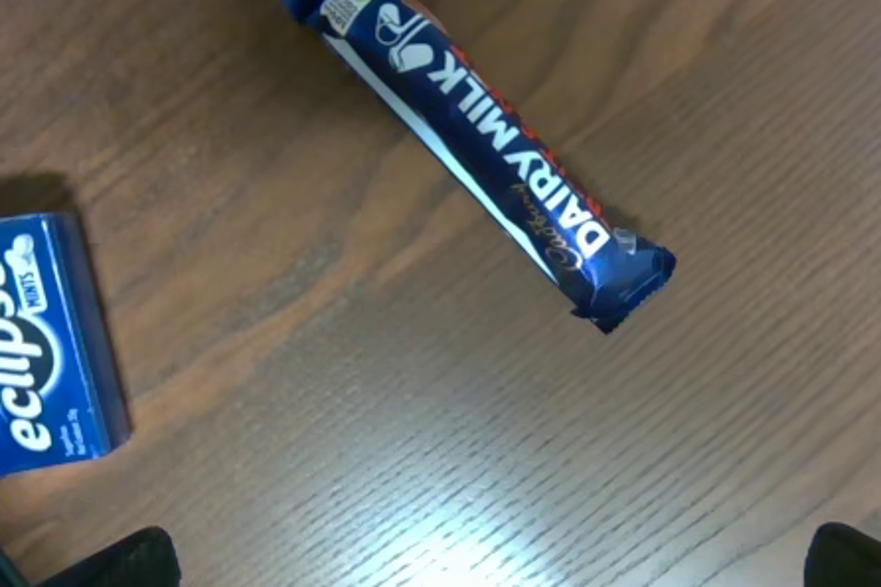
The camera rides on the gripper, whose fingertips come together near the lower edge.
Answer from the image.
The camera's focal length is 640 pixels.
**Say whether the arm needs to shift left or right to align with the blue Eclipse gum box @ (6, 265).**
Left

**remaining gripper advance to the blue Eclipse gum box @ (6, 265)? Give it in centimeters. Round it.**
Approximately 11 cm

